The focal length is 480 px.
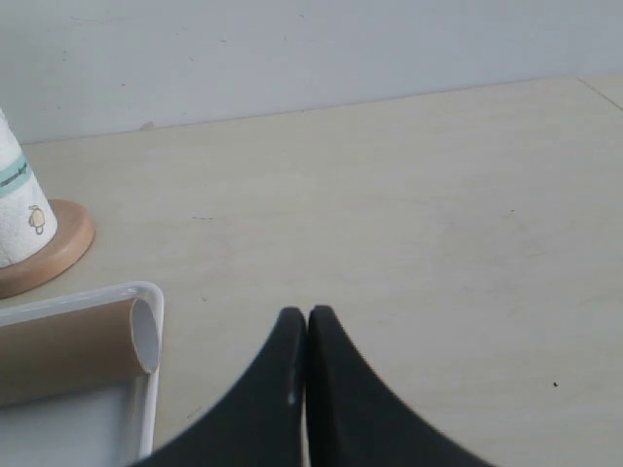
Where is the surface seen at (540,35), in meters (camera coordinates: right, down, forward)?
(0.301, -0.232, 0.632)

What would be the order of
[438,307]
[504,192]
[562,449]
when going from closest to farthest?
[562,449] → [438,307] → [504,192]

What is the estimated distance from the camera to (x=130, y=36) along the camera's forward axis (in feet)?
2.01

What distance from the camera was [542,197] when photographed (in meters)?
0.45

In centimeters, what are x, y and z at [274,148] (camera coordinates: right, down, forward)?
(-4.5, -8.0, 59.3)

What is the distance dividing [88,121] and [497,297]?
58.8 centimetres

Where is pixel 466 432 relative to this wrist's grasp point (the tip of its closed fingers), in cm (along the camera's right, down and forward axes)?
(8.9, 9.1, 15.2)

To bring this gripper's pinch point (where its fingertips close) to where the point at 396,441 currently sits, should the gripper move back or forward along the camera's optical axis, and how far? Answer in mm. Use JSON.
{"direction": "back", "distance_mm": 55}

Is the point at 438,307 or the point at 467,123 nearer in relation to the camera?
the point at 438,307

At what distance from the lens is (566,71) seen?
0.66 meters

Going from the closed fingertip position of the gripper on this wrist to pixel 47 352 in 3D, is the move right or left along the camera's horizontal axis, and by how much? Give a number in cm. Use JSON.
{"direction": "left", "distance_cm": 15.7}

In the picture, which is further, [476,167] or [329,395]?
[476,167]

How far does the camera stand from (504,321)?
33.3cm

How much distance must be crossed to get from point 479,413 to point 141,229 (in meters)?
0.35

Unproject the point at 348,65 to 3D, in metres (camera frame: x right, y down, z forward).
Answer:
(0.051, -0.198, 0.645)

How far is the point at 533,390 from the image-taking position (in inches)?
11.35

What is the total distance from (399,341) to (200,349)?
5.54 inches

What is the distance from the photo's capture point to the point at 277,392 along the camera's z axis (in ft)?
0.26

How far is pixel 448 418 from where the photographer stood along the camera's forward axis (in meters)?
0.28

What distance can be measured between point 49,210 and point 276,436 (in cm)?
45.5

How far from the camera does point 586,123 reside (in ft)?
1.81

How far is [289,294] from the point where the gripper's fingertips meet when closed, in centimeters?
26.1

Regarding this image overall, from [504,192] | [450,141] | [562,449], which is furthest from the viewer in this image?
[450,141]

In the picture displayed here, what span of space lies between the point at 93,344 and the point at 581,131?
20.67 inches

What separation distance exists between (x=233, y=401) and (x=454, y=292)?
0.31 metres

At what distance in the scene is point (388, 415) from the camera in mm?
72

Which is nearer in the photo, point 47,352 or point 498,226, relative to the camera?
point 47,352
